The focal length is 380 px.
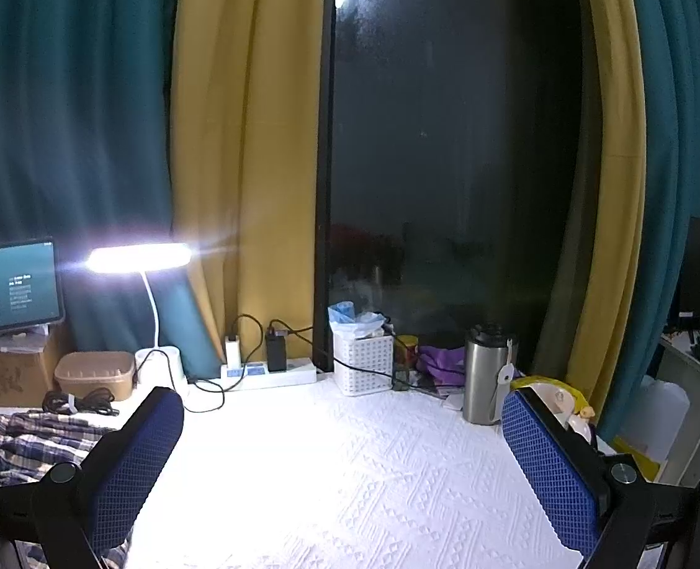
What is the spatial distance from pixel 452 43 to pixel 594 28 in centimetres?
34.8

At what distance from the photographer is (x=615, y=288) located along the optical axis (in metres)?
0.65

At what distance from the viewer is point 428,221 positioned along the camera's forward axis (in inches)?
29.26

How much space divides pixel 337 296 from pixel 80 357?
1.768 ft

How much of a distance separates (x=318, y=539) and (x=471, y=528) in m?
0.19

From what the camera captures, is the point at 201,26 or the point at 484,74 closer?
the point at 201,26

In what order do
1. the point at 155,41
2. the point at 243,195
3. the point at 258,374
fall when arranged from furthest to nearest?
the point at 258,374, the point at 243,195, the point at 155,41

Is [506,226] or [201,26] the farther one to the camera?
[506,226]

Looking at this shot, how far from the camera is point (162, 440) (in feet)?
0.29

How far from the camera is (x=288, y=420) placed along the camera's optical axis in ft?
2.02

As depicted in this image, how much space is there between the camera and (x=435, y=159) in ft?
2.32

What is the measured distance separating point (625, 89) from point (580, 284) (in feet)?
1.46

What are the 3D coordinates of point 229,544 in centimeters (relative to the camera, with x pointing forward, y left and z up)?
(36.7, 14.4, -31.4)

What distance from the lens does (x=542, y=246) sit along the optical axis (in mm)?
790

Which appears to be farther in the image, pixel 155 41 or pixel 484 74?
pixel 484 74

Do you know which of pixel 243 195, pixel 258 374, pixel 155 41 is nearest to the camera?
pixel 155 41

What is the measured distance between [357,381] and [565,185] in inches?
24.59

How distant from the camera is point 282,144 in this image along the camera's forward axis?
57.0 centimetres

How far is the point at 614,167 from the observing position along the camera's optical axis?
61.9 cm

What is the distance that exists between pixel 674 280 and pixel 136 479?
1.00 metres

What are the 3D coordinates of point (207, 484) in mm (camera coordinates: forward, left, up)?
(454, 197, -278)

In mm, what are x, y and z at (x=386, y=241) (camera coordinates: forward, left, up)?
(740, -72, 83)

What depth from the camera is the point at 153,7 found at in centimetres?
40.5
